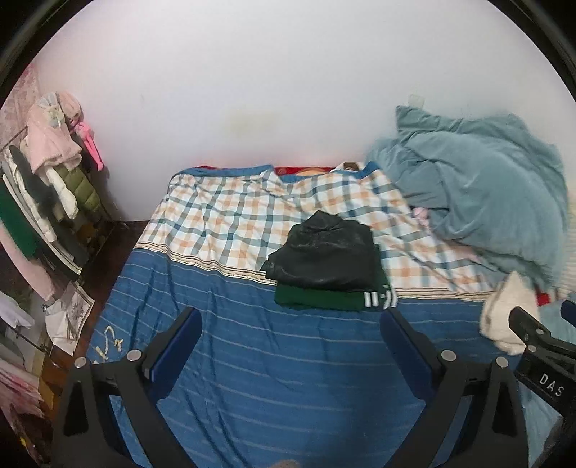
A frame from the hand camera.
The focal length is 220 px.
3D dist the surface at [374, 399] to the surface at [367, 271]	13.7 in
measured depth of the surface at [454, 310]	22.5 in
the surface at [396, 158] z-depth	34.2 in
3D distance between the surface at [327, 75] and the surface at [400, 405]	48.4 in
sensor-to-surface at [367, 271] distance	22.7 in
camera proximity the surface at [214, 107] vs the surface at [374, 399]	the surface at [374, 399]
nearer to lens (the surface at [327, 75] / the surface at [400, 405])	the surface at [400, 405]
